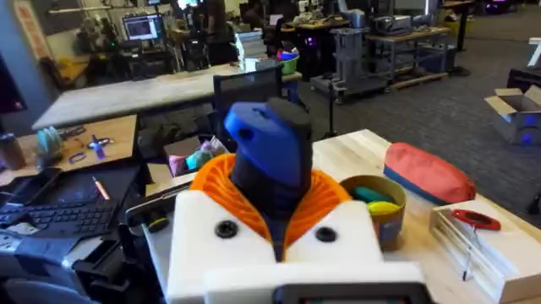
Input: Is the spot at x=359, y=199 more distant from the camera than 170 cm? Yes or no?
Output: No
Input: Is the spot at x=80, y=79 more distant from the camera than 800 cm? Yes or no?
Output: No
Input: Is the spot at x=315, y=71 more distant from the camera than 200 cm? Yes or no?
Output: Yes
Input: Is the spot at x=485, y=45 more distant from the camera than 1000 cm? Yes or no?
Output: No
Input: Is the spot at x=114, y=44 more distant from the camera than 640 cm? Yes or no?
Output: No
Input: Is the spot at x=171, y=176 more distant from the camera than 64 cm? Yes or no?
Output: Yes
